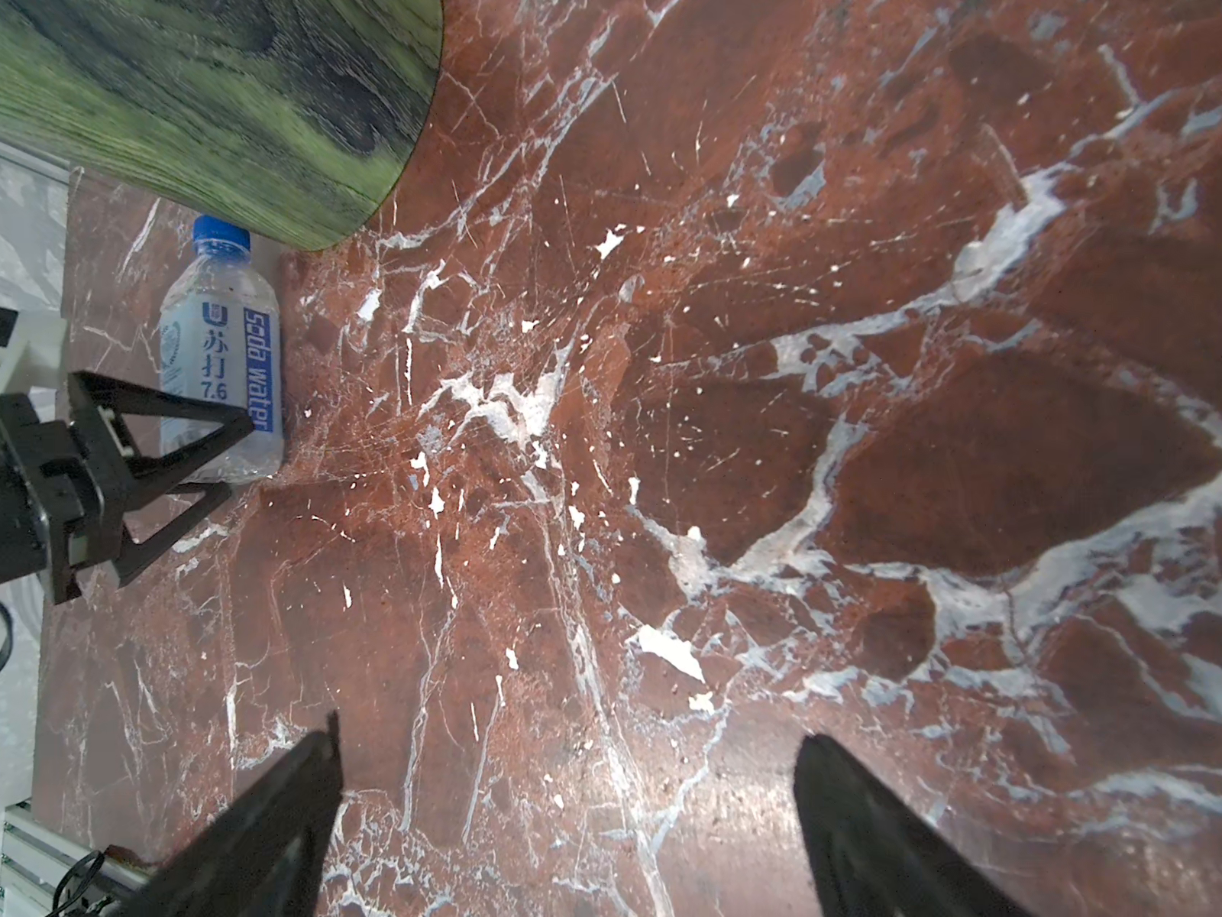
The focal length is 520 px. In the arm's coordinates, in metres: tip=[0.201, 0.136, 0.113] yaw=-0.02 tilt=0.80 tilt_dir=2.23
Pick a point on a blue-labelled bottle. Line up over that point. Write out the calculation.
Blue-labelled bottle: pixel (220, 310)
Where the gripper would land: (720, 647)
Error right in the picture ≈ -0.277 m
Error up in the picture ≈ 0.162 m
Picture right, in the arm's axes = (cos(yaw), sin(yaw)) = (cos(-0.02), sin(-0.02)) = (1.000, -0.020)
Picture up, in the arm's axes = (-sin(yaw), cos(yaw)) = (0.020, 1.000)
Move = error right · picture right + error up · picture up = -0.277 · (1.000, -0.020) + 0.162 · (0.020, 1.000) = (-0.274, 0.168) m
New position = tip + move = (0.201, 0.136) + (-0.274, 0.168) = (-0.073, 0.304) m
Distance to move = √((-0.274)² + 0.168²) = 0.321 m
Lined up before moving (within 0.02 m)? 0.321 ≥ 0.02, so no
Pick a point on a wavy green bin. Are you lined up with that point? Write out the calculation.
Wavy green bin: pixel (251, 106)
Where the gripper would land: (720, 647)
Error right in the picture ≈ -0.177 m
Error up in the picture ≈ 0.217 m
Picture right, in the arm's axes = (cos(yaw), sin(yaw)) = (cos(-0.02), sin(-0.02)) = (1.000, -0.020)
Picture up, in the arm's axes = (-sin(yaw), cos(yaw)) = (0.020, 1.000)
Move = error right · picture right + error up · picture up = -0.177 · (1.000, -0.020) + 0.217 · (0.020, 1.000) = (-0.173, 0.221) m
New position = tip + move = (0.201, 0.136) + (-0.173, 0.221) = (0.028, 0.357) m
Distance to move = √((-0.173)² + 0.221²) = 0.281 m
Lined up (within 0.02 m)? 0.281 ≥ 0.02, so no
